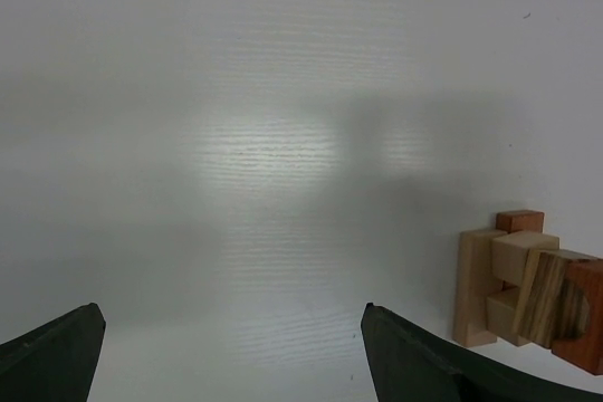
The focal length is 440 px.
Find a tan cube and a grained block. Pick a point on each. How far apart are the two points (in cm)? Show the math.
Tan cube: at (503, 303), depth ≈ 31.2 cm
Grained block: at (477, 284), depth ≈ 32.3 cm
Gap in the image plane ≈ 1.8 cm
Depth gap = 32.3 - 31.2 = 1.1 cm
Total distance = sqrt(gap in the image plane^2 + depth gap^2) = sqrt(1.8^2 + 1.1^2) = 2.1 cm
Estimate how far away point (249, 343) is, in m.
0.307
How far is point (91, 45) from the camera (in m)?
0.239
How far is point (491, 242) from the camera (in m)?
0.314
